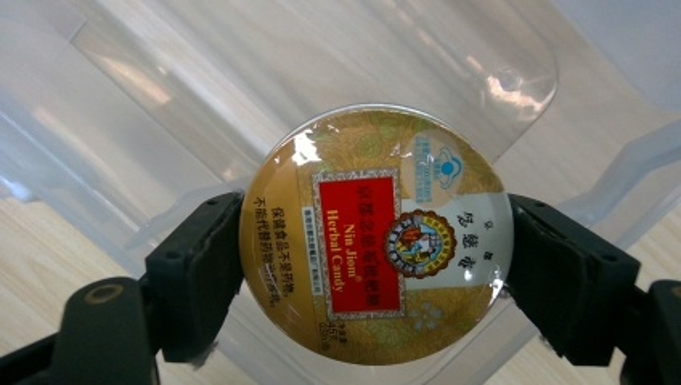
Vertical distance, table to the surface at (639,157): 0 centimeters
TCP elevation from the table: 8 centimeters
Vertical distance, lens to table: 19 centimeters
